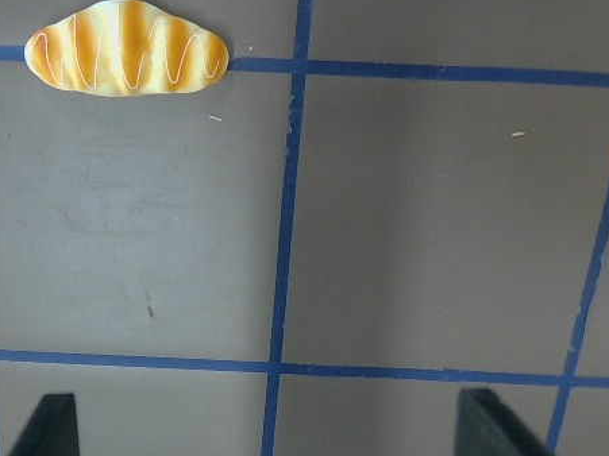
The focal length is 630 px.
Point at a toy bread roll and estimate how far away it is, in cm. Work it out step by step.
Pixel: (116, 49)
Opposite edges: (24, 47), (226, 47)
Apparent span = 226 - 24 = 202 px
Actual span ≈ 13.2 cm
Distance from the camera = focal length * actual span / apparent span = 630 * 13.2 / 202 = 41.2 cm
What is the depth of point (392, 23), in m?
0.427
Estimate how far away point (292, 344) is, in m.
0.506
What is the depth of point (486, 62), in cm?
43.3
